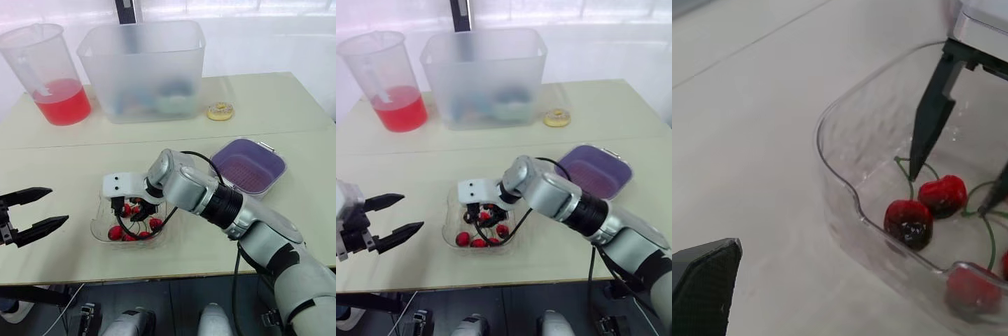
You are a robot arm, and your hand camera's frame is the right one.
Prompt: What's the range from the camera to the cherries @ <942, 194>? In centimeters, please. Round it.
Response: 25

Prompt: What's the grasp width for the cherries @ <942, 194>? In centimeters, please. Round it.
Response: 3

